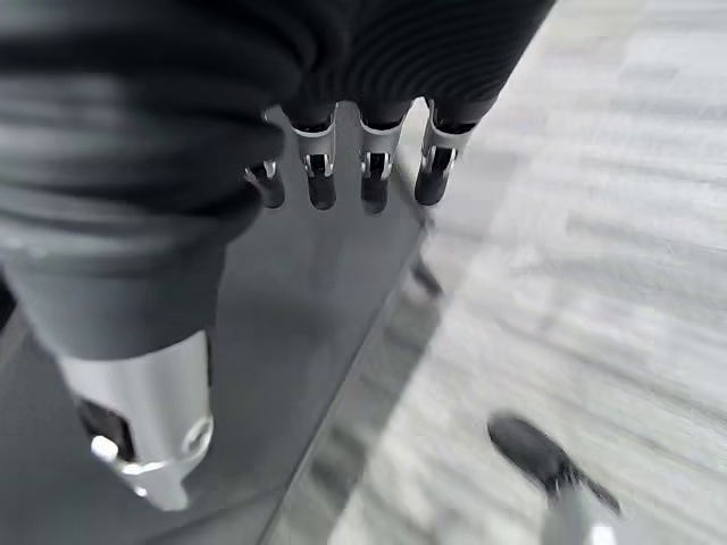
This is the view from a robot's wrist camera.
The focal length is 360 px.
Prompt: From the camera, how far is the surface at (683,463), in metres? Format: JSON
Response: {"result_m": 0.454}

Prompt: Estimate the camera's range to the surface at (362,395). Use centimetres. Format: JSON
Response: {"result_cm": 68.8}

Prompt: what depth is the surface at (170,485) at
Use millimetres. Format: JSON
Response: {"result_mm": 81}

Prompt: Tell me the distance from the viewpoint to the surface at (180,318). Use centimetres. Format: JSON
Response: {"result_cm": 6.8}

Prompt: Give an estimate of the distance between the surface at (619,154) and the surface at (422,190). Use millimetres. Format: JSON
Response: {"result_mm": 629}

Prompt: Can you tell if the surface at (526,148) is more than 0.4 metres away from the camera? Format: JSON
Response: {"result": true}

